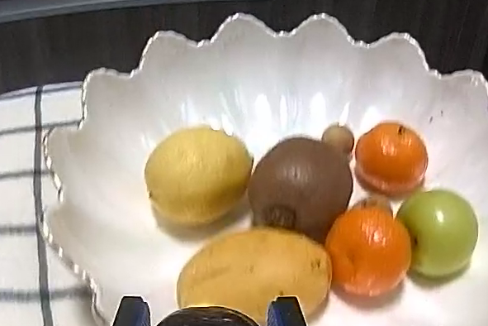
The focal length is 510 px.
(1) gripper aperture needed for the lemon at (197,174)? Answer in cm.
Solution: 5.7 centimeters.
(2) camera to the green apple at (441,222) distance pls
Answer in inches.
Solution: 9.7 inches.
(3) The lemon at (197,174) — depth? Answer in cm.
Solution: 27.1 centimeters.
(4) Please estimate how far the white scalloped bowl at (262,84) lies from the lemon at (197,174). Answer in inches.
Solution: 5.1 inches.
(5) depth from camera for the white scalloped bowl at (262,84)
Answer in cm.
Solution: 37.0 centimeters.
